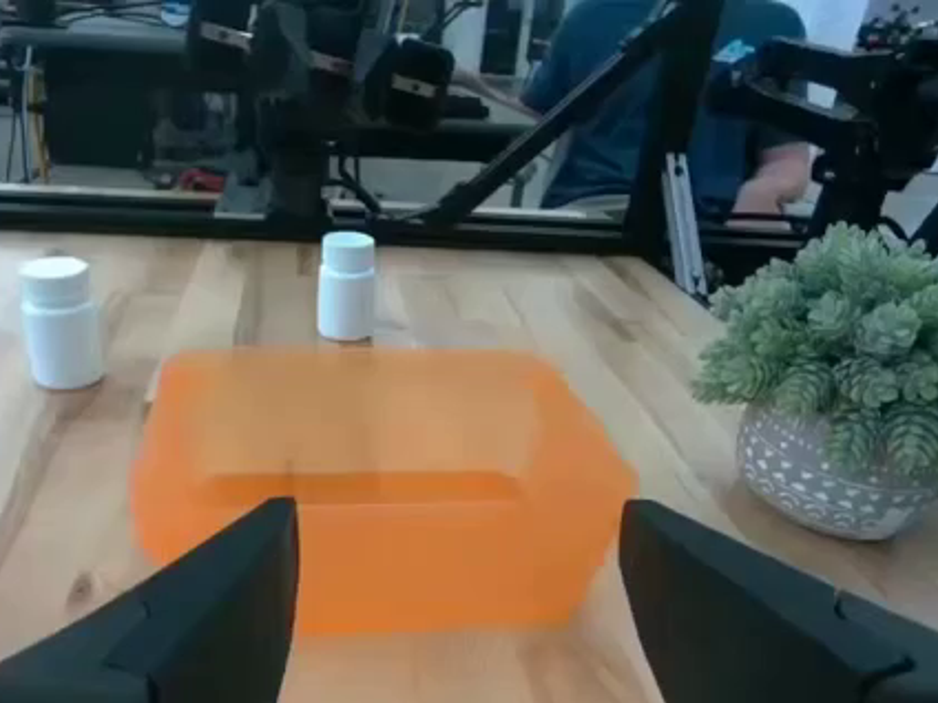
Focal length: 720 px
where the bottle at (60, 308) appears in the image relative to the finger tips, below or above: above
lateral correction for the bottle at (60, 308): left
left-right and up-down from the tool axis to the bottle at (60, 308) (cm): left by 21 and down by 3
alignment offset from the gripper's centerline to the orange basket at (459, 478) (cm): right by 2 and down by 11
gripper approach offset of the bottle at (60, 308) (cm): 31
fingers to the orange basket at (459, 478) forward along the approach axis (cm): 24
